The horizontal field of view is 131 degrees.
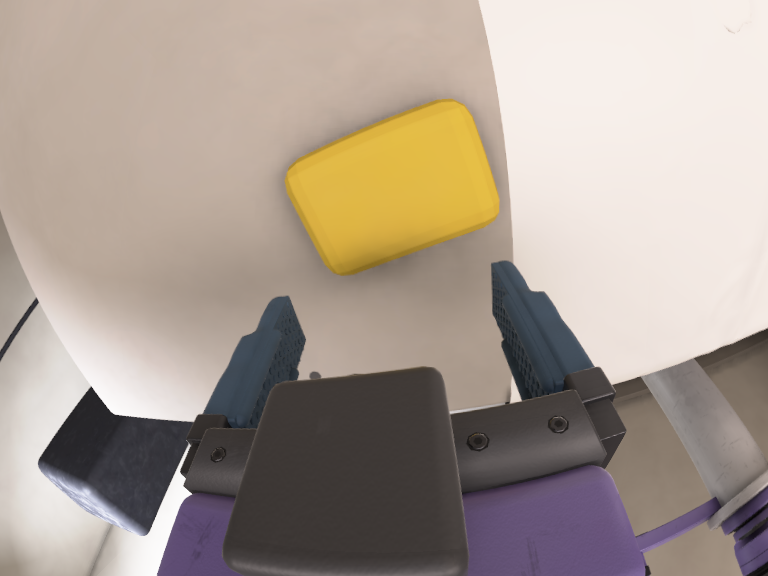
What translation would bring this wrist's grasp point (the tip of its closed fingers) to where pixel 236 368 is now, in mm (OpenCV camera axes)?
(-58, 22, -45)

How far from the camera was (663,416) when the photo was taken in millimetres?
1201

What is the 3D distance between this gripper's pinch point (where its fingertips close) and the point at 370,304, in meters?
0.120

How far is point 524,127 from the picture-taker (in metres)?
0.202

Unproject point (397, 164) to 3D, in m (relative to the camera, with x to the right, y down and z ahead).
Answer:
(0.008, -0.072, 0.188)

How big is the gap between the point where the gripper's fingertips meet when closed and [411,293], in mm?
114

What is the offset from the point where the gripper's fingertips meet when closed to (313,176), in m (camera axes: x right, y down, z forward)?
(-0.047, -0.075, 0.035)

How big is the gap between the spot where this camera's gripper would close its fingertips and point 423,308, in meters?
0.123

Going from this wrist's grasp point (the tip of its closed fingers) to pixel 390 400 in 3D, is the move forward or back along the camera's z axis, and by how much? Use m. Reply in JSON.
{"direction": "back", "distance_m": 0.108}

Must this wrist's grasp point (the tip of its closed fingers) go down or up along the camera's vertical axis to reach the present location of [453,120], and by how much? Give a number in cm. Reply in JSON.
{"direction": "up", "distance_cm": 10.4}

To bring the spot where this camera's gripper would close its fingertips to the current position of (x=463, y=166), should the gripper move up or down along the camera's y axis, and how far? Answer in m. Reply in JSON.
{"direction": "up", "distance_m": 0.079}

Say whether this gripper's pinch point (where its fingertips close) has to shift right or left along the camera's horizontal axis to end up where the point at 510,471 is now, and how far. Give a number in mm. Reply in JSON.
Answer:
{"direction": "right", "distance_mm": 20}

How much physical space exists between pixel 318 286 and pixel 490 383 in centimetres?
19.4

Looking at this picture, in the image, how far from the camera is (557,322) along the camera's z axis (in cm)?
10.2

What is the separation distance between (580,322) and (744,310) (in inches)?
11.22

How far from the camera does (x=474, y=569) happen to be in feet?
0.129

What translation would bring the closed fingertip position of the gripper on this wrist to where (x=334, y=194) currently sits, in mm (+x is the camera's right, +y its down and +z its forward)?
(-34, -64, 40)

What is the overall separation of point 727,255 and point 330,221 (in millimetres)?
415

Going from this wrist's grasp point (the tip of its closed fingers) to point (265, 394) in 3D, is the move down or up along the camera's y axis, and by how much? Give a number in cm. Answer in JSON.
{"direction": "down", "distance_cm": 3.2}

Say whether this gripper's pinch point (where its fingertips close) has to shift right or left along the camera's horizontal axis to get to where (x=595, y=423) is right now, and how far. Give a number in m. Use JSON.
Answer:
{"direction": "right", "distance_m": 0.048}
